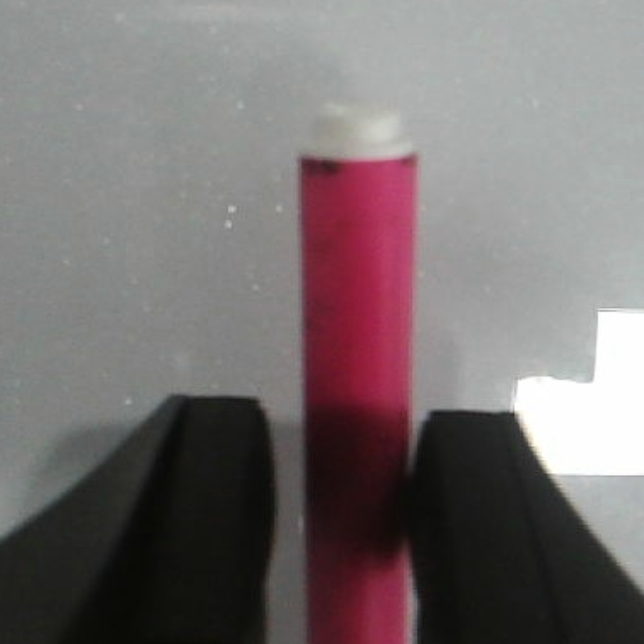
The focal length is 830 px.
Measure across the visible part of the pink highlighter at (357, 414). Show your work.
Physical span ≈ 1.3 cm
Edge pixels: (305, 414), (409, 414)
Span in the image = 409 - 305 = 104 px
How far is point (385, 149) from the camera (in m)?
0.095
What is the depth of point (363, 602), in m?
0.110
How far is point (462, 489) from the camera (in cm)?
9.4
